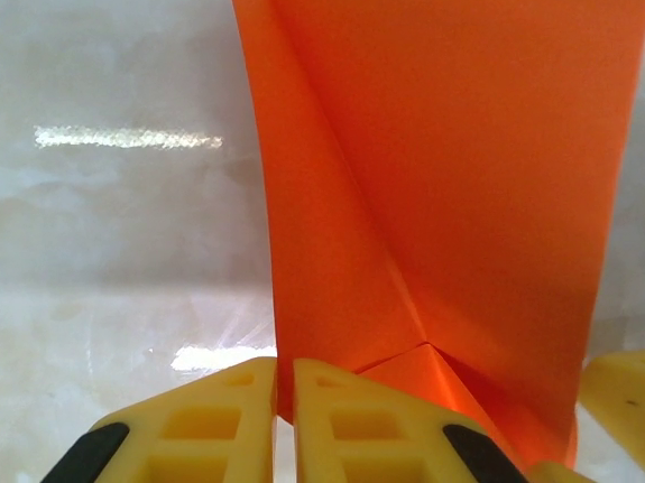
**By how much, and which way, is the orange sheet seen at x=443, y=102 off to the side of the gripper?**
right: 3.4 cm

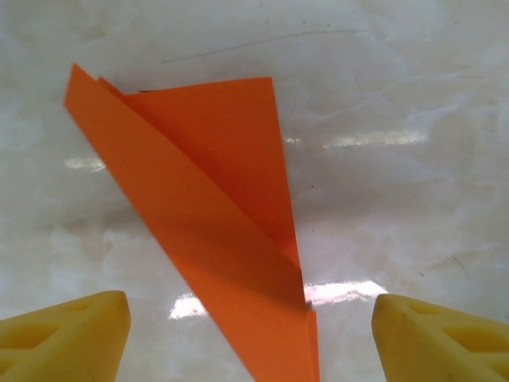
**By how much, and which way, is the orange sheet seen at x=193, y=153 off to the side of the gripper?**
left: 2.3 cm

